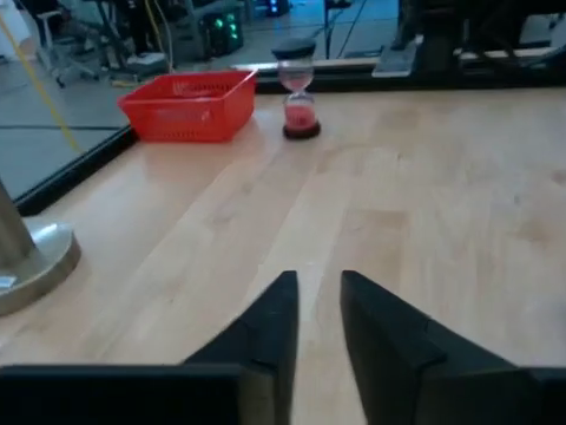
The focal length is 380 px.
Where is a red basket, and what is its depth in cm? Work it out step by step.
Position in the image: (191, 106)
Opposite edges: (119, 106), (252, 106)
Apparent size = 252 - 119 = 133 px
Actual size ≈ 16.4 cm
Distance = focal length · actual size / apparent size = 380 · 16.4 / 133 = 46.9 cm
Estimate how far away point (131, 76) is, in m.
3.80
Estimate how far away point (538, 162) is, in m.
0.33
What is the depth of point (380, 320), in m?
0.07
